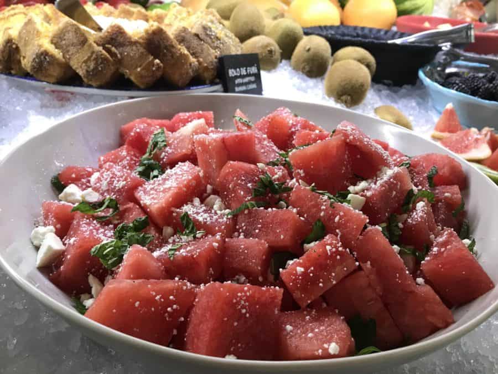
Input: For my lab report, what is the width of the citrus fruit @ (468, 144)?
A) 33 millimeters
B) 3 millimeters
C) 15 millimeters
D) 7 millimeters
Output: A)
Input: Any idea how wide the kiwi fruit @ (347, 82) is?
A) 57 millimeters
B) 114 millimeters
Output: A)
Input: For my lab report, what is the width of the green herb garnish @ (98, 208)?
A) 33 millimeters
B) 15 millimeters
Output: B)
